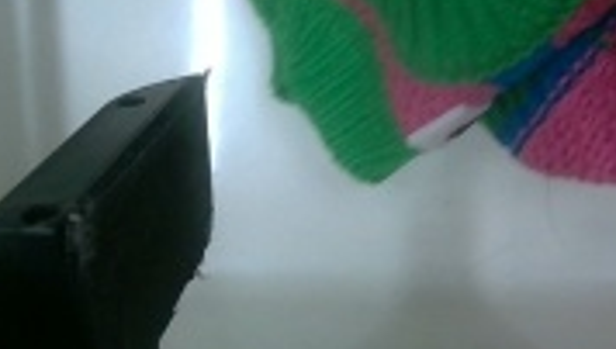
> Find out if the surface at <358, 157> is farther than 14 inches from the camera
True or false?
false
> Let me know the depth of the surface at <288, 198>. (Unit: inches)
~7.3 inches
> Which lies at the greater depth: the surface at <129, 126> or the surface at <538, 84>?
the surface at <538, 84>
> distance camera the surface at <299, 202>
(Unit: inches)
~7.3 inches
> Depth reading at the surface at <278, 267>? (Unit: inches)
~7.5 inches
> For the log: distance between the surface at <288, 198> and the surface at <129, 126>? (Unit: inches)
~3.9 inches
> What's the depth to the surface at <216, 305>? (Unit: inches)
~7.8 inches
